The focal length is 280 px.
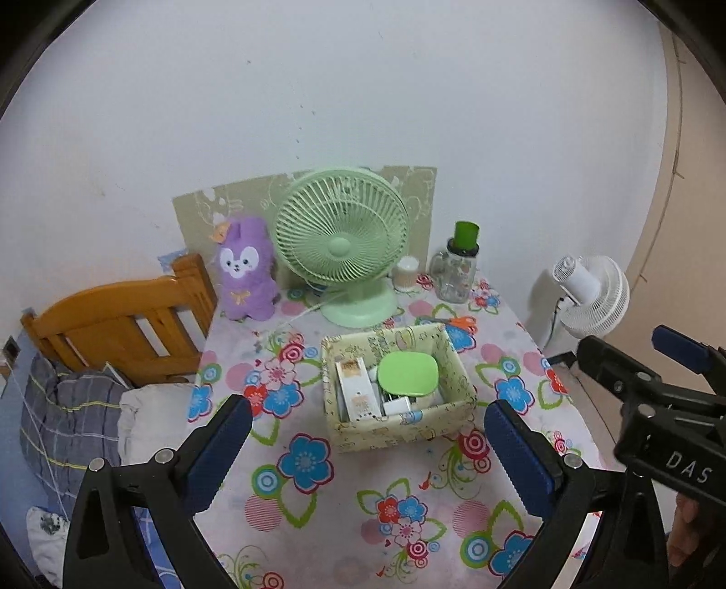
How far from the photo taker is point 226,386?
17.94 inches

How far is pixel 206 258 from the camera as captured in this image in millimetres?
598

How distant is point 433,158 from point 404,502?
653 millimetres

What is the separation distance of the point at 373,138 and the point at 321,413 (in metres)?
0.532

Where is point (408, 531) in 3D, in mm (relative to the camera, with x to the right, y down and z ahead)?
(59, 308, 265)

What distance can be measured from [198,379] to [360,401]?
0.336 metres

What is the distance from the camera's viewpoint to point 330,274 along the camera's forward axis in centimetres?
45.6

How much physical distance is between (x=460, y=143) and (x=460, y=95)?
0.387 ft

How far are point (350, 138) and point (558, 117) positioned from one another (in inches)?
22.44

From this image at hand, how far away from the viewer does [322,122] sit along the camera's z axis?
0.479 meters

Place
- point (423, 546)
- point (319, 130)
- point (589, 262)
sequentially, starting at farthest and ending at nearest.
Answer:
point (589, 262) → point (319, 130) → point (423, 546)

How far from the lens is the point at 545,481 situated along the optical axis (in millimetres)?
53

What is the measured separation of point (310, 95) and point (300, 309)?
0.463m

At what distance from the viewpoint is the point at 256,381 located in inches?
18.48

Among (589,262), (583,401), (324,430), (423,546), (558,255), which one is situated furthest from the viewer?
(583,401)

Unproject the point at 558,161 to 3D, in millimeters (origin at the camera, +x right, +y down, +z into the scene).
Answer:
(547, -394, 587)

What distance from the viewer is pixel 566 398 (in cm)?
40.6

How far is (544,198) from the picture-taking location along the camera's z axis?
65.7 cm

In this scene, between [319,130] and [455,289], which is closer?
[319,130]

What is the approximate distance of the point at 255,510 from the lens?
28.5 cm

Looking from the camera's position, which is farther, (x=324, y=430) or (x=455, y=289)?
(x=455, y=289)

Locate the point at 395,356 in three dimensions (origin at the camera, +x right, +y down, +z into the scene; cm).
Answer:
(5.0, 9.6, 42.5)
